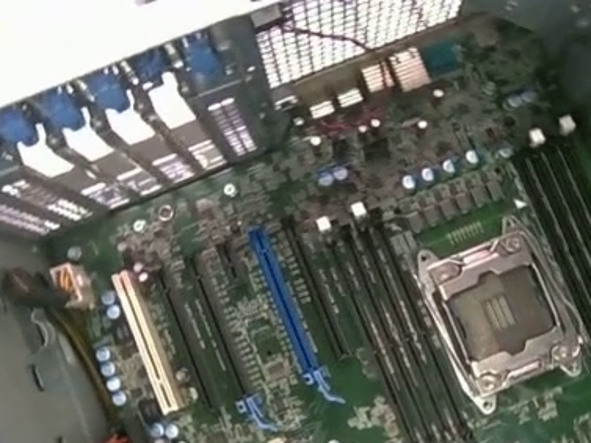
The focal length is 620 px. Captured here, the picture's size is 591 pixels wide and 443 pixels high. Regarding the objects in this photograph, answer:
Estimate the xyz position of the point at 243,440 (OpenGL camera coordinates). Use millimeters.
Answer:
(-30, -128, -354)

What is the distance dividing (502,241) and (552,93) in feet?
0.326

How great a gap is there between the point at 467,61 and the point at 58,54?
0.802 ft

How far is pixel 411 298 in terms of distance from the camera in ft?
1.180

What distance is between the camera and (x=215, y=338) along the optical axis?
364 mm

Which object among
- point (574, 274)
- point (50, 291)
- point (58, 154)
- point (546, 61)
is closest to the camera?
point (58, 154)

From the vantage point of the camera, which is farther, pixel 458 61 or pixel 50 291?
pixel 458 61

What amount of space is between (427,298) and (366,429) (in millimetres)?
85

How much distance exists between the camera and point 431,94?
38.1 cm

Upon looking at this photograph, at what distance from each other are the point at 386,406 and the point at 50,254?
0.723ft

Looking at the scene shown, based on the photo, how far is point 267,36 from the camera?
11.57 inches

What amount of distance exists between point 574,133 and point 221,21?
0.237m

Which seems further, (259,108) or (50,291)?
(259,108)

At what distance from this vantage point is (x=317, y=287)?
36.2 cm

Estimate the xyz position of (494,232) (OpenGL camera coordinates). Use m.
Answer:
(0.120, -0.007, -0.364)

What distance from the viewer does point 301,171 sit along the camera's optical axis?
1.248 ft

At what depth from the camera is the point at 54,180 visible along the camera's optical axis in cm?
30.8

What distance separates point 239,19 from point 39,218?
171mm

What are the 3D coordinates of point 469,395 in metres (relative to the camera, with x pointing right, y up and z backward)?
(0.102, -0.102, -0.348)

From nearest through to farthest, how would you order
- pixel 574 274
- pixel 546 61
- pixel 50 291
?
pixel 50 291
pixel 574 274
pixel 546 61

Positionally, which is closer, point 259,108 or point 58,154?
point 58,154

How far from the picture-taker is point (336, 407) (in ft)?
1.158

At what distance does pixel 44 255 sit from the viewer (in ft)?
1.242
